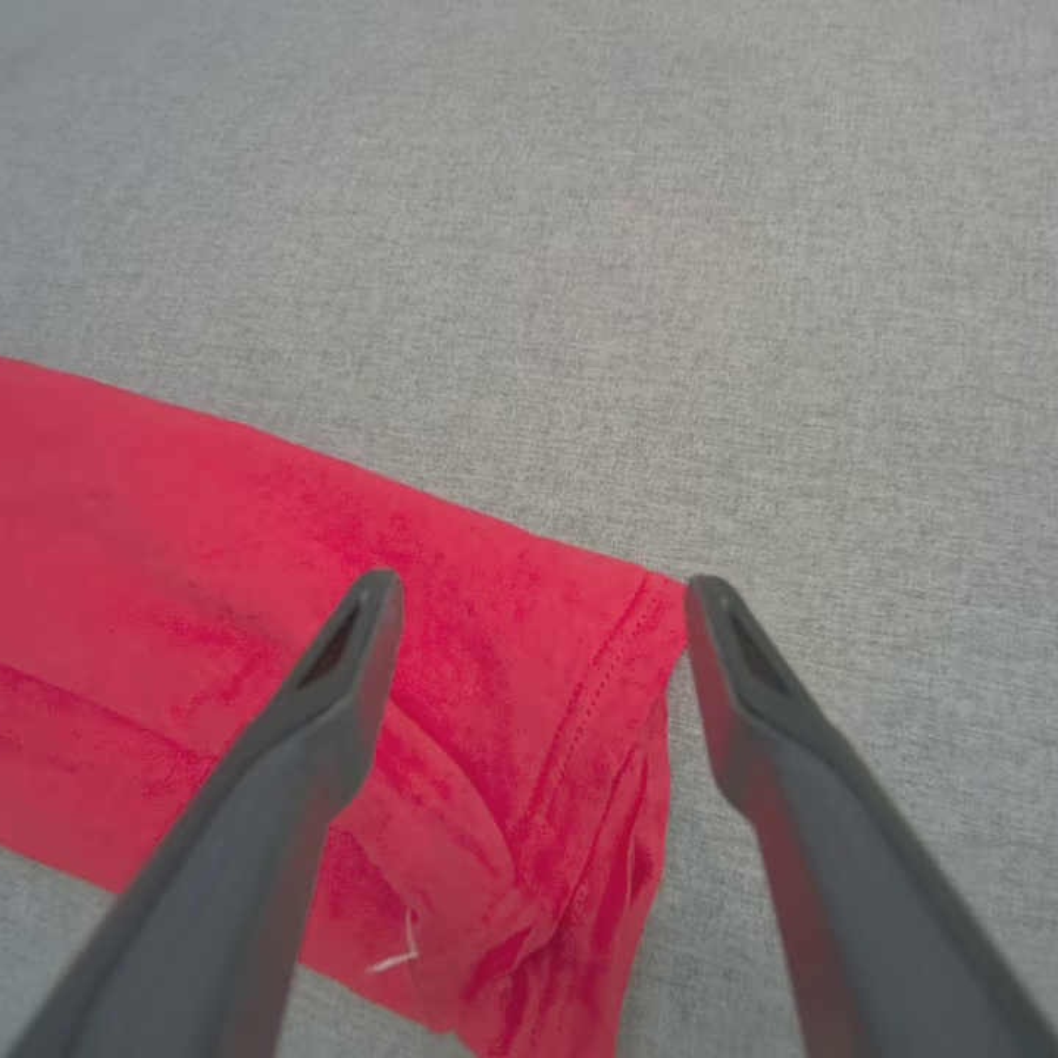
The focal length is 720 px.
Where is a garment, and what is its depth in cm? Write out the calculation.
Position in the image: (91, 559)
Endpoints: (54, 868), (215, 418)
Size in pixels = √((215 - 54)² + (868 - 418)²) = 478 px
True size ≈ 14.1 cm
Depth = focal length · true size / size in pixels = 720 · 14.1 / 478 = 21.2 cm
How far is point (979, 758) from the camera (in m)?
0.17
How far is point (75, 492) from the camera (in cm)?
22.9
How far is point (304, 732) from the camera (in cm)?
7.6
